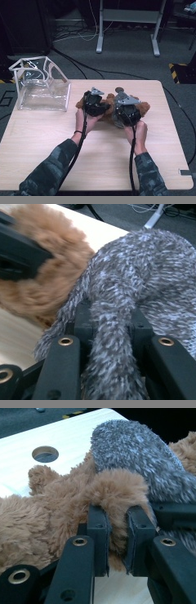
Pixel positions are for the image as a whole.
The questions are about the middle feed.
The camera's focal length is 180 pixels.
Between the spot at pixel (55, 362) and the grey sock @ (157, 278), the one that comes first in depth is the spot at pixel (55, 362).
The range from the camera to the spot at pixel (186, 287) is 9.9cm.
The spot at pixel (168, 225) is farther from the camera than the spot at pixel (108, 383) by 169.0cm.
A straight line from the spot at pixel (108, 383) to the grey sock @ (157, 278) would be 5.9cm long.
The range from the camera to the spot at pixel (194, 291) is 9.9cm.
